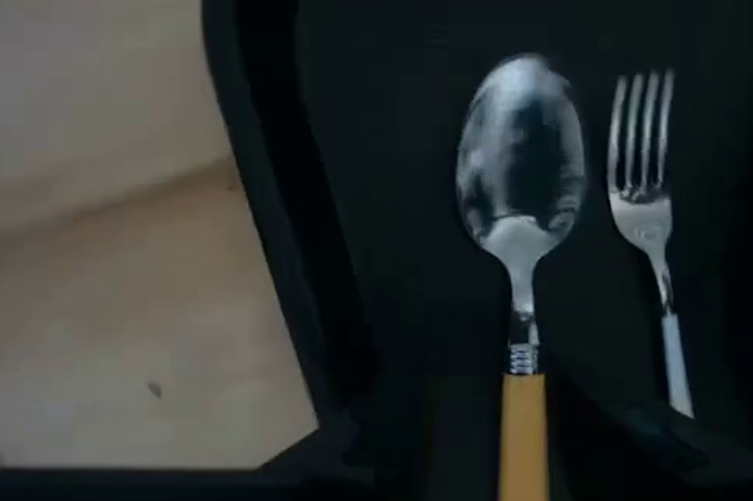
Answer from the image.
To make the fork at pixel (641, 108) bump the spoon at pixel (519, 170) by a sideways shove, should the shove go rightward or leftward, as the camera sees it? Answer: Leftward.
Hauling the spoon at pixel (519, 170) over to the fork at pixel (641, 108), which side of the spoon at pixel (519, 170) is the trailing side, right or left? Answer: Left.
